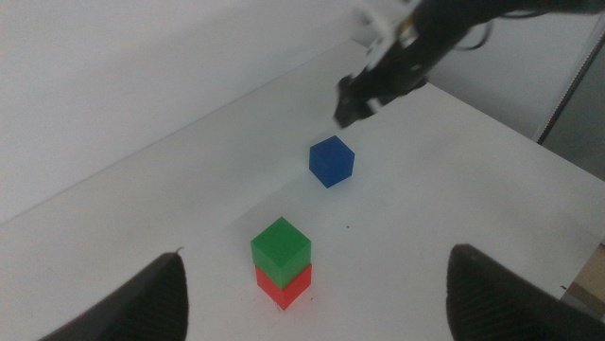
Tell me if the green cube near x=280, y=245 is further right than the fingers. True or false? false
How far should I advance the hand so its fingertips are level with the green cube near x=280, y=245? 317 mm
